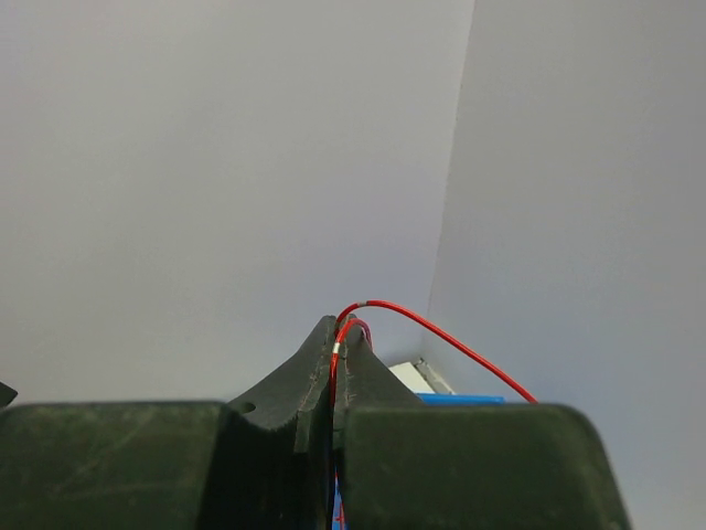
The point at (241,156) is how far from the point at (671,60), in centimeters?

50.1 centimeters

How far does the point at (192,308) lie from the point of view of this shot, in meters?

0.678 meters

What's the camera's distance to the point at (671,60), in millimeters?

426 millimeters

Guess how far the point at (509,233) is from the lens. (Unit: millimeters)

672 millimeters

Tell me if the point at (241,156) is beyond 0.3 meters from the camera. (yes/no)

yes

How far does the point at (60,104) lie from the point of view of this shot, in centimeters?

47.9 centimeters

